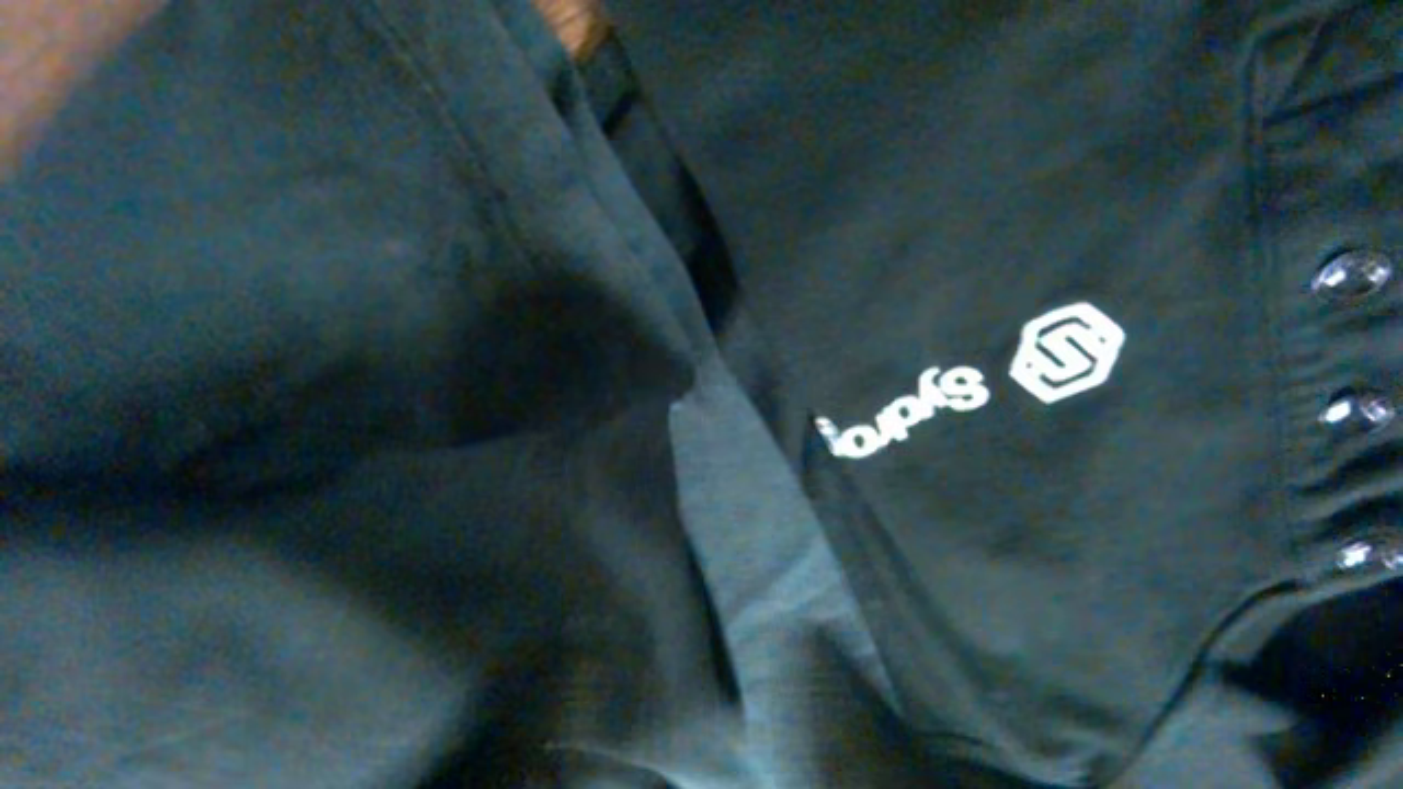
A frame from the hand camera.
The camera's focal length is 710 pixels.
For a two-finger grasp, how wide is the small white logo near column 1075, row 338?
A: 0.4 inches
B: 1.0 inches
C: 0.6 inches
B: 1.0 inches
